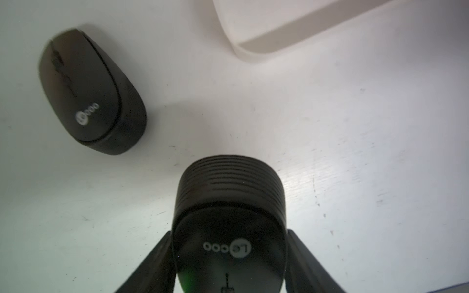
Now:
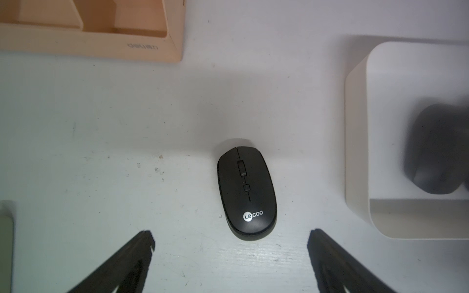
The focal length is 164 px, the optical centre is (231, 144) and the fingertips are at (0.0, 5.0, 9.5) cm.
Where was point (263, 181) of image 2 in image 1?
[86, 61]
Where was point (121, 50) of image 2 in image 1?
out of view
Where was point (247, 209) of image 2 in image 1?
[76, 109]
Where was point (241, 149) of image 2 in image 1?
[55, 40]
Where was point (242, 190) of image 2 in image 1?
[64, 87]
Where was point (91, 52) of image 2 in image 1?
out of view
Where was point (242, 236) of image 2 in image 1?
[99, 146]
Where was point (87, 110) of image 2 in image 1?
out of view
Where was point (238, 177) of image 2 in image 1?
[56, 73]
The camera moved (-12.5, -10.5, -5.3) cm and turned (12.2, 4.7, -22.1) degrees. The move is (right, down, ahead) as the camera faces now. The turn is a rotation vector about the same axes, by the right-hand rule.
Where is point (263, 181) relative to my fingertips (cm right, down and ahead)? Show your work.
In image 1: (86, 61)
Lens distortion: small
With the camera's turn undone = (86, 61) rotated by (-12.2, -4.7, 22.1) degrees = (114, 50)
Disparity in x = 114 - 263 = -149 px
Pixels from centre = 114 - 231 = -117 px
Depth = (focal length * move right - pixels from centre * move ahead) / disparity = (164 * (-12.5) - (-117) * (-5.3)) / (-149) = (-2050 - 620.1) / (-149) = -2670.1 / (-149) = 17.9 cm
Right of the camera ~ 3.5 cm
Down from the camera ~ 3.7 cm
Offset = (right, down, depth) - fingertips = (3.5, 3.7, 17.9) - (0.0, 5.0, 9.5) = (3.5, -1.3, 8.4) cm
Between the fingers? no
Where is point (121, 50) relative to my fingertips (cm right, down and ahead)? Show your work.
In image 1: out of view, so can't triangulate
Depth by eye ~ 17.9 cm
Right of the camera ~ -12.1 cm
Down from the camera ~ -9.6 cm
Offset = (right, down, depth) - fingertips = (-12.1, -9.6, 17.9) - (0.0, 5.0, 9.5) = (-12.1, -14.6, 8.4) cm
Between the fingers? no
